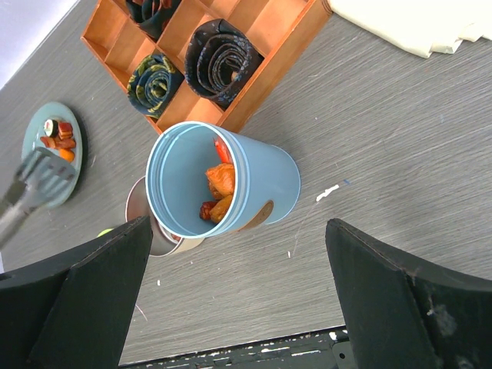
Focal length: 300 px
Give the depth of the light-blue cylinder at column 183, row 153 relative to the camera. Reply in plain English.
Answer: Estimated at 31.5 cm.
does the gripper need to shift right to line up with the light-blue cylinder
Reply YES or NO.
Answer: NO
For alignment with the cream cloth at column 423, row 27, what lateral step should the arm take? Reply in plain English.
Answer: It's 18.3 cm right.
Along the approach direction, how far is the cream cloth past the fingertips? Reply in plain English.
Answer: 23.2 cm from the fingertips.
